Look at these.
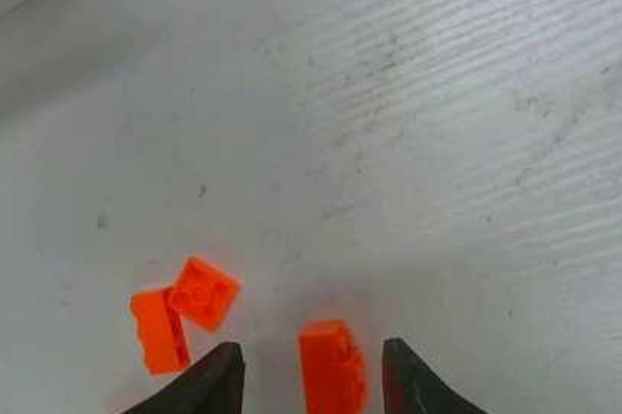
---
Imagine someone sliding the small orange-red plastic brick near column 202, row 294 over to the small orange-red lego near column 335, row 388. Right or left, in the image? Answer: right
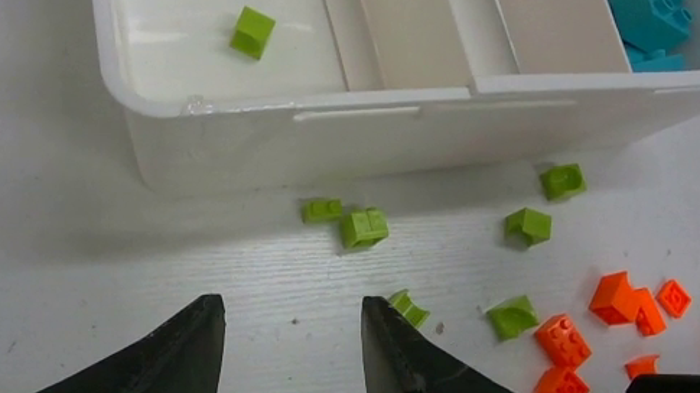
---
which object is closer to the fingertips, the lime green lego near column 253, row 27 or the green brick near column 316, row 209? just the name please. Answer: the green brick
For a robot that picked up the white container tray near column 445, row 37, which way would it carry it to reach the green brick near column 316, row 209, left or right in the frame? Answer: left
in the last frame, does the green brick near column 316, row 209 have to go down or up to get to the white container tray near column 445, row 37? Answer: up
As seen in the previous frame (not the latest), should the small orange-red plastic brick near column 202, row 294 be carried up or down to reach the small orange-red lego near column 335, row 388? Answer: down
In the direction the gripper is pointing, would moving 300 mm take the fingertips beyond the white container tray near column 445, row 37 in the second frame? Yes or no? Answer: yes
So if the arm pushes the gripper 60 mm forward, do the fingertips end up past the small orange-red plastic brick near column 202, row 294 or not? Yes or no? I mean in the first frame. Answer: yes
